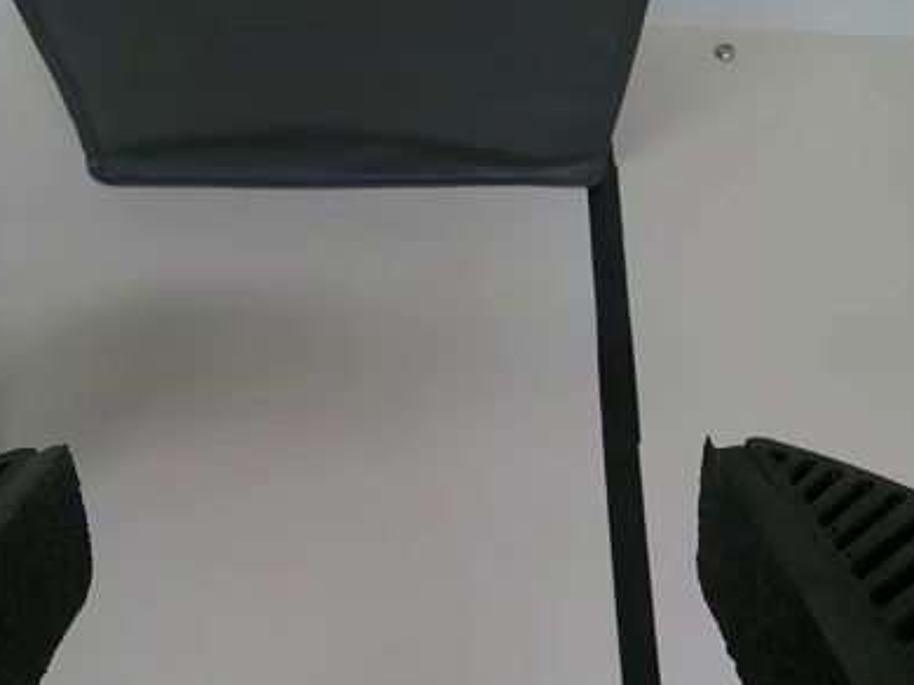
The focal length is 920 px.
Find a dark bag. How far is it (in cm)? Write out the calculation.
Position in the image: (251, 12)
Endpoints: (24, 16), (640, 16)
Span in pixels = 640 - 24 = 616 px
Real span ≈ 28.8 cm
Distance from the camera = focal length · real span / span in pixels = 920 · 28.8 / 616 = 43.0 cm
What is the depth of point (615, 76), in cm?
46.6
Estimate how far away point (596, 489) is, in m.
0.46
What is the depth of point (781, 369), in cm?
49.5
